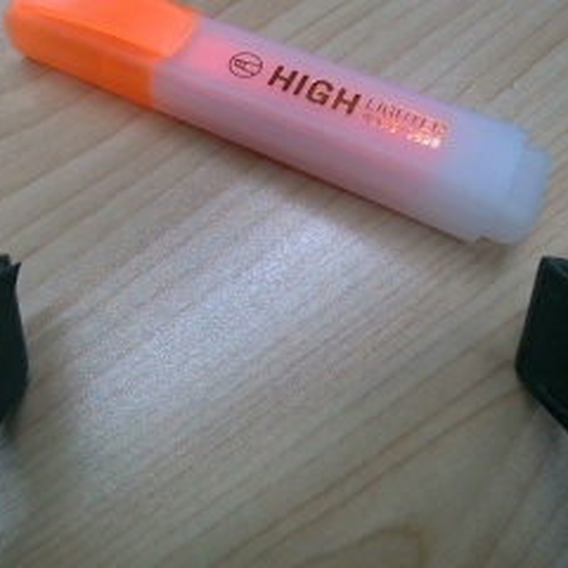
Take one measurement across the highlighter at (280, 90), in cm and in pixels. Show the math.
Real size ≈ 2.3 cm
Endpoints: (256, 150), (298, 50)
Size in the image = √((298 − 256)² + (150 − 50)²) = 108 px
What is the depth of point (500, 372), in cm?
9.6
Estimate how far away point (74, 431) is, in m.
0.091
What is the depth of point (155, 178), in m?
0.112
